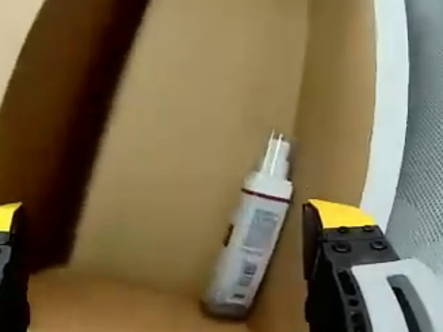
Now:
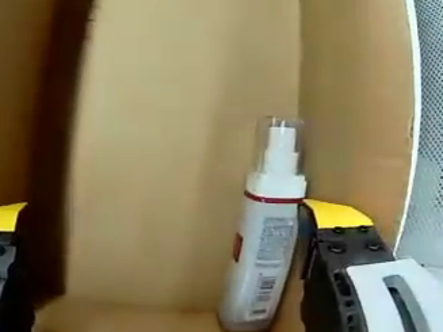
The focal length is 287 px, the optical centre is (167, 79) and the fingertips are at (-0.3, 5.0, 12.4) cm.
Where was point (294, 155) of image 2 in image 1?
[286, 163]
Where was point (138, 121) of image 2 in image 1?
[164, 123]
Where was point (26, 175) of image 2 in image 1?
[61, 157]
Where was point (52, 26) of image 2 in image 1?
[104, 35]
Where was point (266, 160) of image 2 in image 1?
[264, 164]
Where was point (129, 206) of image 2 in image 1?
[143, 192]
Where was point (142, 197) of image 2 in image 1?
[156, 185]
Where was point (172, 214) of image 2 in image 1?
[178, 202]
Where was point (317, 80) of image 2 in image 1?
[311, 107]
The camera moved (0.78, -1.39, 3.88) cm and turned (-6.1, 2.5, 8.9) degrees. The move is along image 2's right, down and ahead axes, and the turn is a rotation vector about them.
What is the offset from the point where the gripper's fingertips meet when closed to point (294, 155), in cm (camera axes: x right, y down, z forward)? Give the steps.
In image 1: (286, 163)
Lens distortion: large, but it mostly cancels out here
Corrected for the turn = (286, 163) rotated by (6.1, -2.5, -8.9) degrees = (278, 112)
Shift in y = 112 − 155 = -43 px
Pixels from centre = 112 − 79 = 33 px
Depth = (focal length × move down − pixels from centre × move ahead) ÷ shift = (287 × (-1.39) − 33 × 3.88) ÷ (-43) = (-398.93 − 128.04) ÷ (-43) = -526.97 ÷ (-43) = 12.3 cm
Right of the camera ≈ 6.0 cm
Down from the camera ≈ 3.6 cm
Offset = (right, down, depth) − fingertips = (6.0, 3.6, 12.3) − (-0.3, 5.0, 12.4) = (6.3, -1.4, -0.1) cm
Between the fingers? no
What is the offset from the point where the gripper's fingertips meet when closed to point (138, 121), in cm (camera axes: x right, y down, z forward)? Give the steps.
In image 1: (164, 123)
Lens distortion: small
Corrected for the turn = (164, 123) rotated by (6.1, -2.5, -8.9) degrees = (156, 93)
Shift in y = 93 − 121 = -28 px
Pixels from centre = 93 − 79 = 14 px
Depth = (focal length × move down − pixels from centre × move ahead) ÷ shift = (287 × (-1.39) − 14 × 3.88) ÷ (-28) = (-398.93 − 54.32) ÷ (-28) = -453.25 ÷ (-28) = 16.2 cm
Right of the camera = (x − centre x) × depth ÷ focal length = (138 − 167) × 16.2 ÷ 287 = -1.6 cm
Down from the camera = (y − centre y) × depth ÷ focal length = (121 − 79) × 16.2 ÷ 287 = 2.4 cm
Offset = (right, down, depth) − fingertips = (-1.6, 2.4, 16.2) − (-0.3, 5.0, 12.4) = (-1.3, -2.6, 3.8) cm
Between the fingers? no
